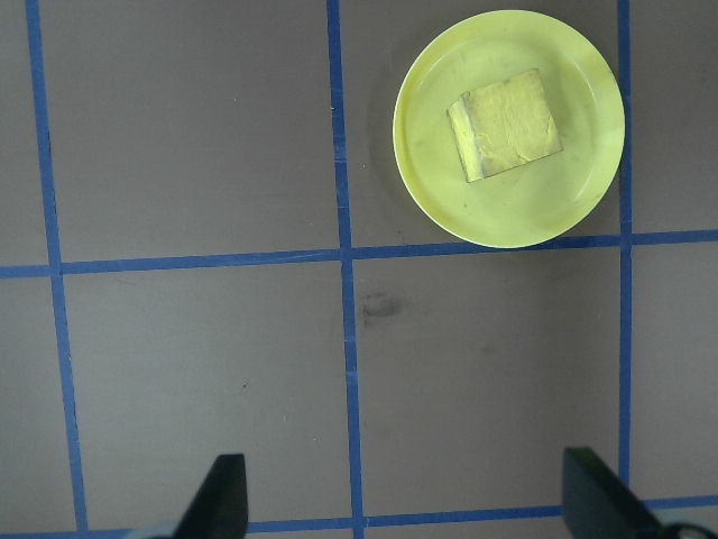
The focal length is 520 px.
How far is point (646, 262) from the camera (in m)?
0.443
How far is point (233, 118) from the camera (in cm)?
42.5
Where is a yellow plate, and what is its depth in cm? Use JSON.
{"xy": [522, 207], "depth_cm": 43.3}
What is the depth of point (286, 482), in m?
0.458
